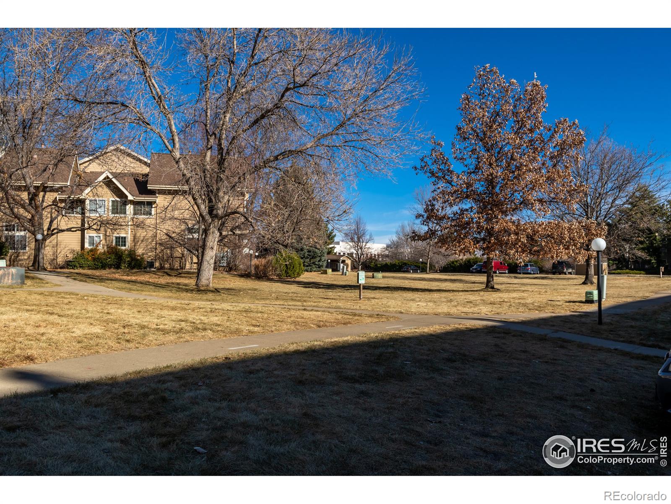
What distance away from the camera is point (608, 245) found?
3192 cm

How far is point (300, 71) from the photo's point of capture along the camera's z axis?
16.7m

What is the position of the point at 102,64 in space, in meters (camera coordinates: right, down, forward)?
(-7.08, -5.69, 15.00)

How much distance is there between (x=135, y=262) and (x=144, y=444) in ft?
102

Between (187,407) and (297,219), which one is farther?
(297,219)

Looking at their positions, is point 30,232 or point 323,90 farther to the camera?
point 30,232

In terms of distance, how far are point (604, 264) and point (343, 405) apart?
24.8m

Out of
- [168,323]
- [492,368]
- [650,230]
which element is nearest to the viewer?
[492,368]

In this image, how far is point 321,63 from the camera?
16.4 m

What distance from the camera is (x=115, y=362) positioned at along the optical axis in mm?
6758

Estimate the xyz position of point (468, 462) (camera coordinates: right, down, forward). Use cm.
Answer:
(102, 162, 381)

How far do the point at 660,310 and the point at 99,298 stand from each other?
16.6 metres

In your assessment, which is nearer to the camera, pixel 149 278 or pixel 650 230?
pixel 149 278

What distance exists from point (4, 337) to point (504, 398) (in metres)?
7.47

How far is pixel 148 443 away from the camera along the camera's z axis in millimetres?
3857

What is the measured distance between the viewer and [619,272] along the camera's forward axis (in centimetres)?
5219

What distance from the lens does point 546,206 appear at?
2422cm

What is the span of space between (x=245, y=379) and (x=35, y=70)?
14148mm

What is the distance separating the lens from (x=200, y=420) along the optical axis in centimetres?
448

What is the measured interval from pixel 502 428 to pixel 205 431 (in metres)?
2.70

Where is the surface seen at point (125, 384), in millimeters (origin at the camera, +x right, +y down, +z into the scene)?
(-2340, 1480, 5516)

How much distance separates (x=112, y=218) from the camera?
31547 mm

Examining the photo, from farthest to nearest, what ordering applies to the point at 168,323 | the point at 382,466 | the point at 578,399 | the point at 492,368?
1. the point at 168,323
2. the point at 492,368
3. the point at 578,399
4. the point at 382,466
